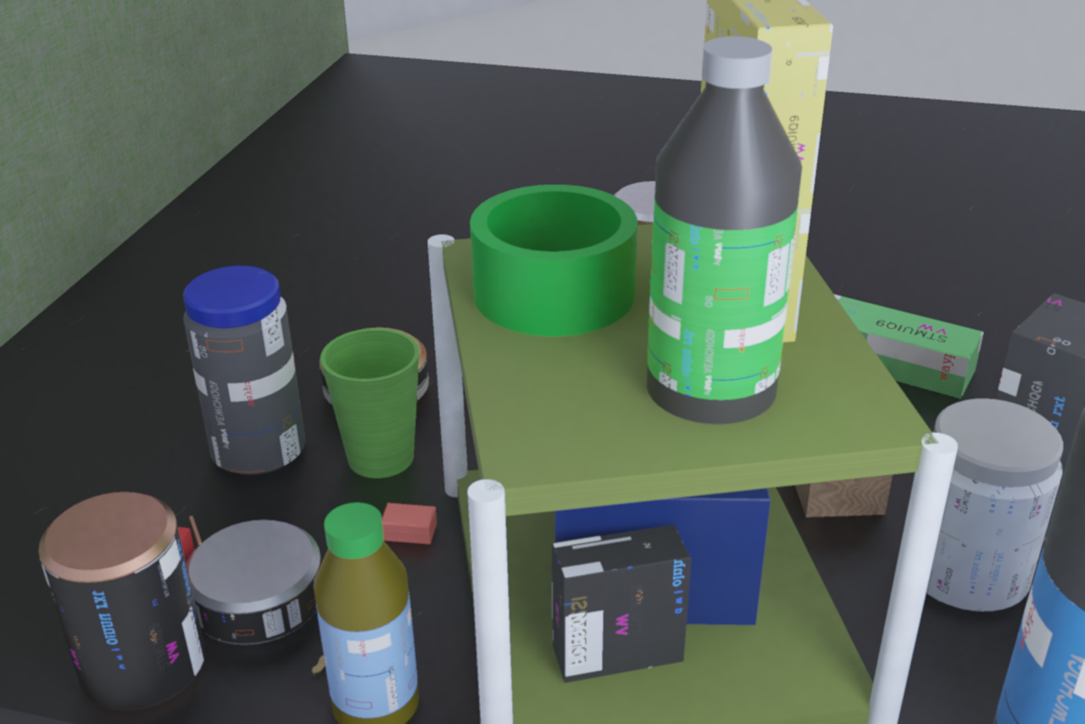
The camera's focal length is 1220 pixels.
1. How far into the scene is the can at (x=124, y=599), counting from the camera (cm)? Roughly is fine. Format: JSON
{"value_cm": 66}
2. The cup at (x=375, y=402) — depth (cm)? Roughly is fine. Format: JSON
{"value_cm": 84}
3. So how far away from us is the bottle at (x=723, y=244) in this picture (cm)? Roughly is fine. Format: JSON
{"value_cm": 55}
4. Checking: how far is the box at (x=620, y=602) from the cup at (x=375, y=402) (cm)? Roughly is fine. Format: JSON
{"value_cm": 25}
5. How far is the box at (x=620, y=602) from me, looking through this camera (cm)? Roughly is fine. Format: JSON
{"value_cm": 68}
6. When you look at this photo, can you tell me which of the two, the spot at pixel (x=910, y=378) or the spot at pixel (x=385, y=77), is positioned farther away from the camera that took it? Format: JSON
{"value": "spot at pixel (x=385, y=77)"}
